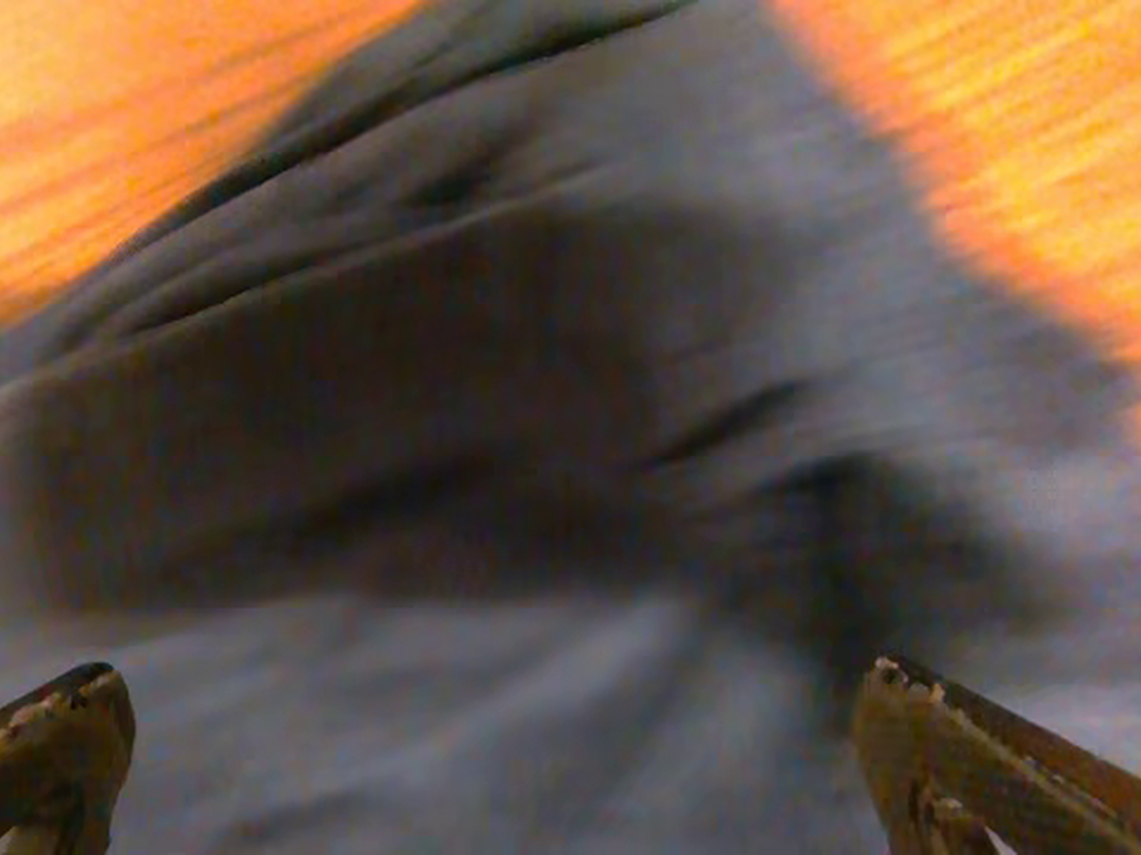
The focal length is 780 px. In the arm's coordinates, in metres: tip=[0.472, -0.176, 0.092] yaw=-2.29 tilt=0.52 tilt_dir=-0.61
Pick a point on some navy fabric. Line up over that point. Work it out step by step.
Navy fabric: at (540, 428)
Going straight down, the gripper lands at: (517, 586)
Error right in the image ≈ 0.006 m
Error up in the image ≈ 0.041 m
Image right, in the arm's axes = (cos(yaw), sin(yaw)) = (cos(-2.29), sin(-2.29)) = (-0.659, -0.752)
Image up, in the arm's axes = (-sin(yaw), cos(yaw)) = (0.752, -0.659)
Move = error right * image right + error up * image up = 0.006 * (-0.659, -0.752) + 0.041 * (0.752, -0.659) = (0.027, -0.032) m
Target = tip + move = (0.472, -0.176) + (0.027, -0.032) = (0.499, -0.208) m
Length of the move = sqrt(0.027^2 + (-0.032)^2) = 0.042 m
Lined up to begin with (within 0.02 m)? 0.042 >= 0.02, so no
